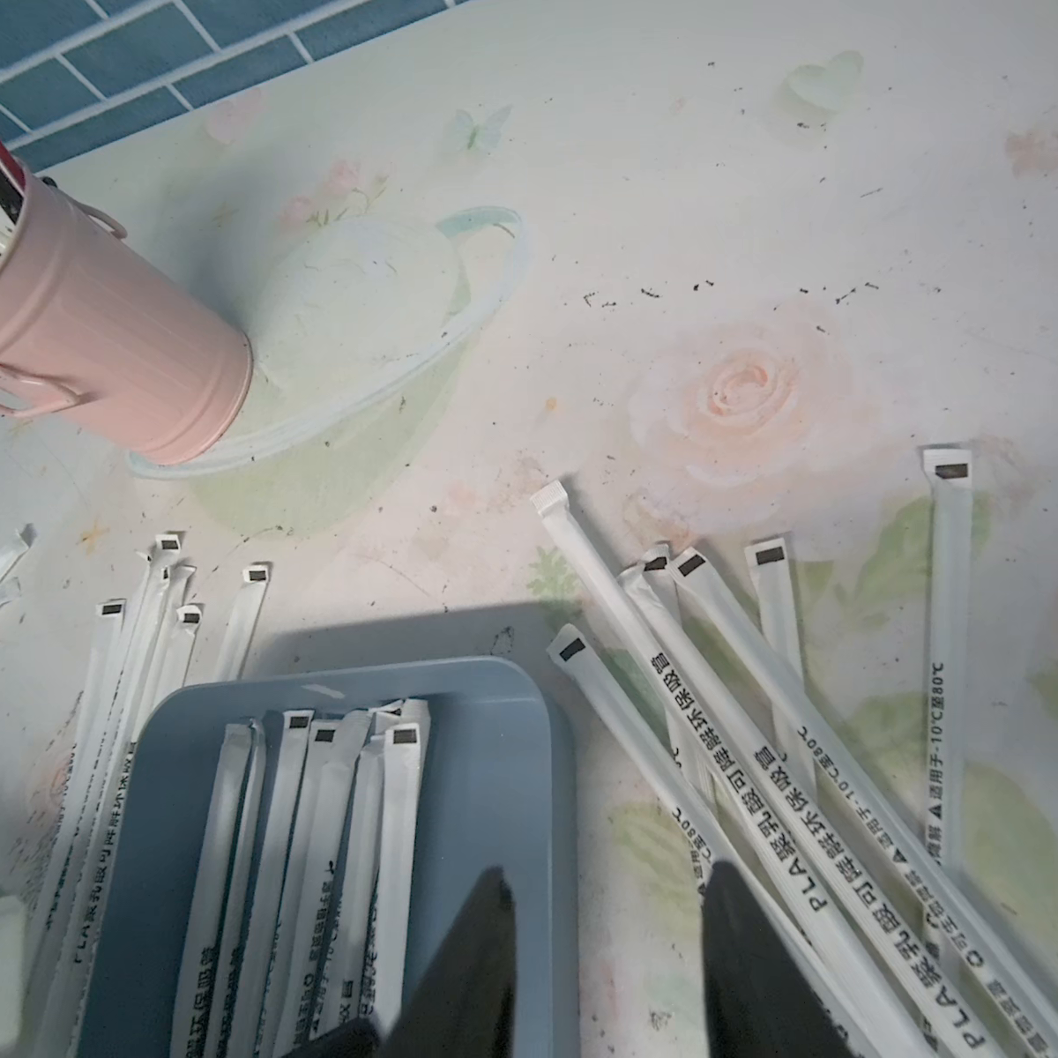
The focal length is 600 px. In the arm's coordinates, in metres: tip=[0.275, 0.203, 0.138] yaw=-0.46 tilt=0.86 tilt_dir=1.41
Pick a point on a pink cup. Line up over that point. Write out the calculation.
Pink cup: pixel (75, 332)
Going straight down, the gripper lands at: (709, 830)
Gap right in the picture ≈ -0.275 m
Gap up in the picture ≈ 0.197 m
Picture right, in the arm's axes = (cos(yaw), sin(yaw)) = (cos(-0.46), sin(-0.46)) = (0.896, -0.444)
Picture up, in the arm's axes = (-sin(yaw), cos(yaw)) = (0.444, 0.896)
Move = gap right × picture right + gap up × picture up = -0.275 × (0.896, -0.444) + 0.197 × (0.444, 0.896) = (-0.159, 0.299) m
Goal = tip + move = (0.275, 0.203) + (-0.159, 0.299) = (0.116, 0.502) m
Length of the move = √((-0.159)² + 0.299²) = 0.339 m
Lined up before the move (within 0.02 m)? 0.339 ≥ 0.02, so no
